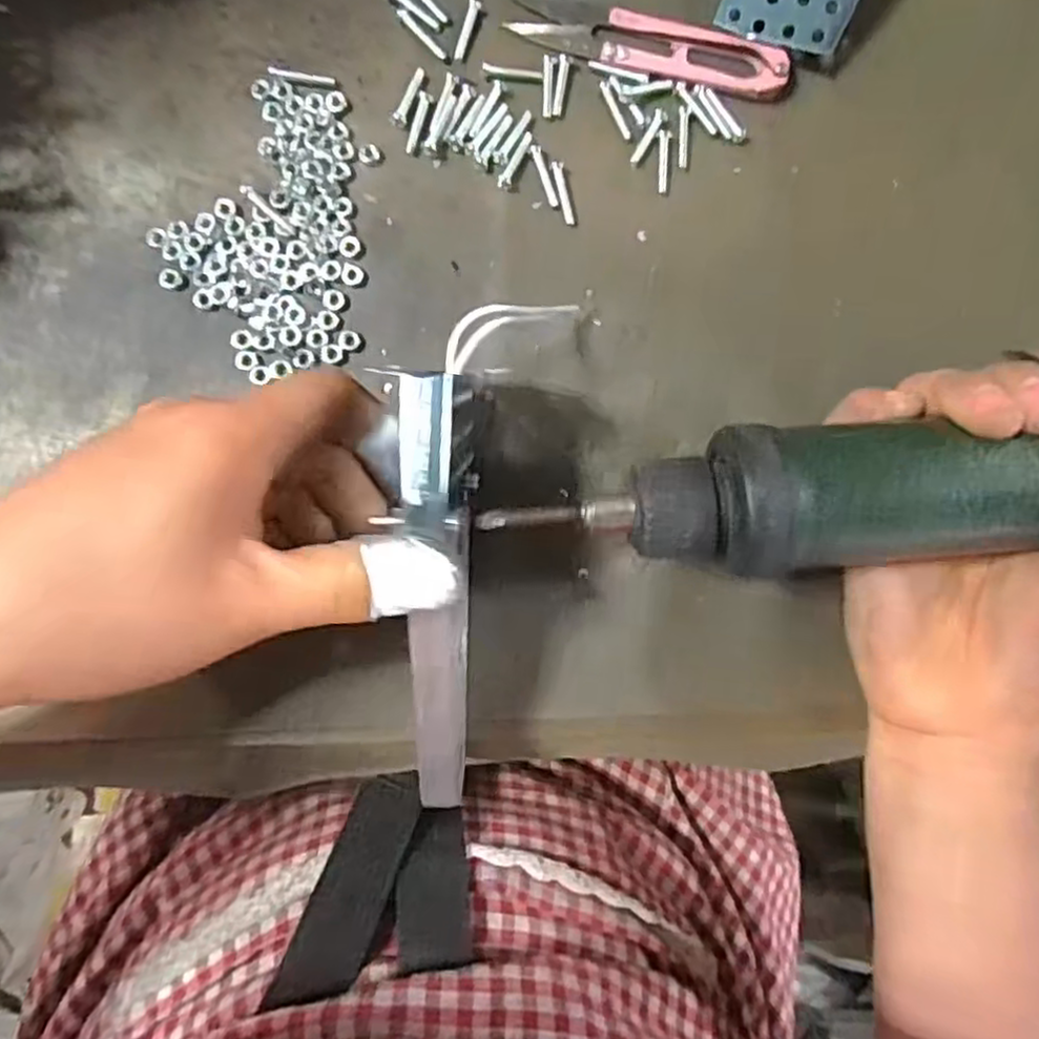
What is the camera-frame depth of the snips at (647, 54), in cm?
27.6
